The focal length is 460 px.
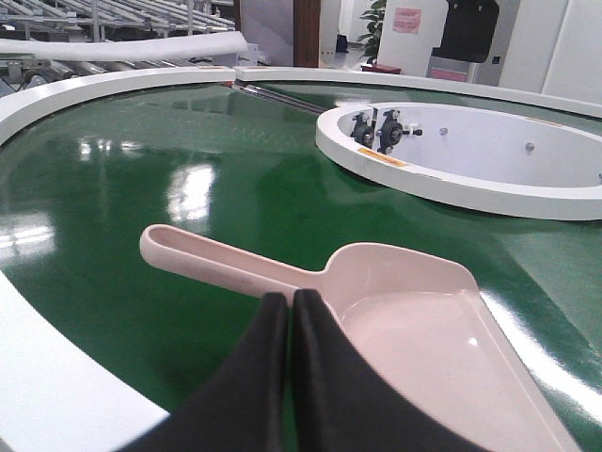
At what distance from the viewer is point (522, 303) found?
0.433 meters

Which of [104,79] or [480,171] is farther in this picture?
[480,171]

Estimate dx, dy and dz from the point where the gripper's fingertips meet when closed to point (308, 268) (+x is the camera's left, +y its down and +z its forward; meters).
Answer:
(-0.019, 0.032, 0.337)

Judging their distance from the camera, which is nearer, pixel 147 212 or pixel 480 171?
pixel 147 212

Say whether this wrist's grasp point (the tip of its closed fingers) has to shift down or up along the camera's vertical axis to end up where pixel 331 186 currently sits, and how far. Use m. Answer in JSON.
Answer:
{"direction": "up", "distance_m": 0.057}

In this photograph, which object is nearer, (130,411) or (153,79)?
(130,411)

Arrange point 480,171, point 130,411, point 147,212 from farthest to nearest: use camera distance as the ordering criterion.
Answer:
point 480,171, point 147,212, point 130,411

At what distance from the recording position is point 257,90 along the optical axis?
1320 millimetres

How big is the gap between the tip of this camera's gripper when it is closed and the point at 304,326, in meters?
0.022

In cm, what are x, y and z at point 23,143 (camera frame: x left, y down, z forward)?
(40.1, -9.3, 70.8)

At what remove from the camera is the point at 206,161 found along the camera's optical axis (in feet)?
2.359

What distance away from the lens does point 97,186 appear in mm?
588

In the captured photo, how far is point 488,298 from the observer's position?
43.7 centimetres

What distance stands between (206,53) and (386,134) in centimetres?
96.3

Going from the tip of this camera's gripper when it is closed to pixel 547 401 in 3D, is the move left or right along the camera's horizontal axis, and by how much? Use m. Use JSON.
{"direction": "right", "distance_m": 0.178}

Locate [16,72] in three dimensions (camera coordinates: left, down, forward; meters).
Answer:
(0.782, -0.380, 1.347)

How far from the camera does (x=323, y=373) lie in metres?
0.079

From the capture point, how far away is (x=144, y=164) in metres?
0.682

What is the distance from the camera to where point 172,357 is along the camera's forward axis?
0.328 metres

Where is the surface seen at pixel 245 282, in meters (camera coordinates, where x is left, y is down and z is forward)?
(0.028, 0.048, 0.293)

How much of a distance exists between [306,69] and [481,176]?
0.719m

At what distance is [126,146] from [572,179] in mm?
888

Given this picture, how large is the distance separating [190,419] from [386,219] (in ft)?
1.748

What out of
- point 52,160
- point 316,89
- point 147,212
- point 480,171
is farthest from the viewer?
point 316,89

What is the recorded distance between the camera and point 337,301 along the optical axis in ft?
1.247

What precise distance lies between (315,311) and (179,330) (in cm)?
27.3

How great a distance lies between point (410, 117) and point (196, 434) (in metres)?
1.139
